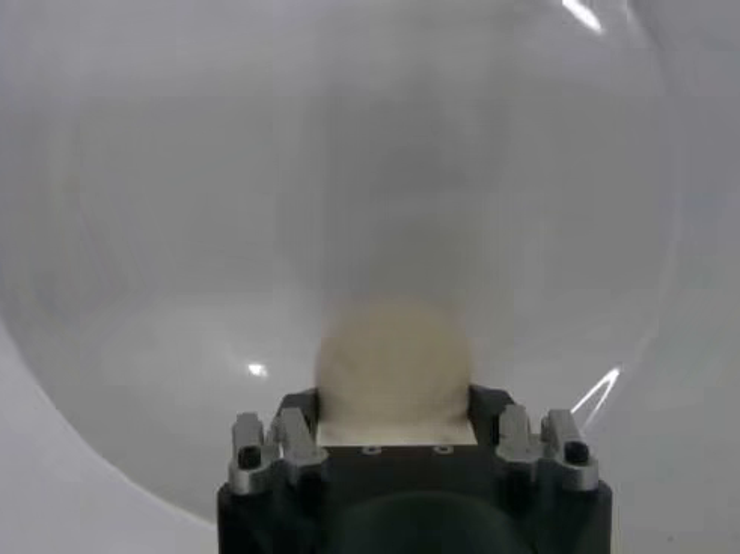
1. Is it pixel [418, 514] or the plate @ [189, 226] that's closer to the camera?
pixel [418, 514]
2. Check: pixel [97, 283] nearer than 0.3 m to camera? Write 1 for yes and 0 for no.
1
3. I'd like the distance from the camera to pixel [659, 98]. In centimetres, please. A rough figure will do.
23 cm
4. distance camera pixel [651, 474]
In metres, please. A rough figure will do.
0.28 m
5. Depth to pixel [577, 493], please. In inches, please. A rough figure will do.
6 in
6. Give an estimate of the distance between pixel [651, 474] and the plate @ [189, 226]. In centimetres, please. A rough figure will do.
29 cm
